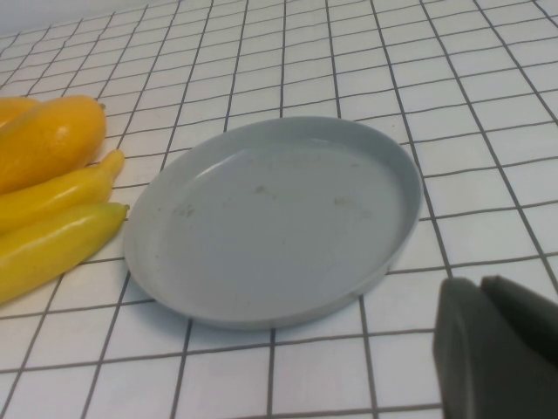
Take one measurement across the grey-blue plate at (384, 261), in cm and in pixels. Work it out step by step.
Actual size ~ 19.1 cm
Edges: (125, 253), (422, 194)
Size in pixels = sqrt((422 - 125)**2 + (253 - 194)**2) = 303 px
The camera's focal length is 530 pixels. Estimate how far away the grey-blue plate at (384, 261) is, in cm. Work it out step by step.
Depth = focal length * actual size / size in pixels = 530 * 19.1 / 303 = 33.4 cm
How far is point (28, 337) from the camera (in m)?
0.329
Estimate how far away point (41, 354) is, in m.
0.317
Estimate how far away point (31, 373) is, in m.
0.308
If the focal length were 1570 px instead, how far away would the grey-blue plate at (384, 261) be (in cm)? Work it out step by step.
Depth = focal length * actual size / size in pixels = 1570 * 19.1 / 303 = 99.0 cm
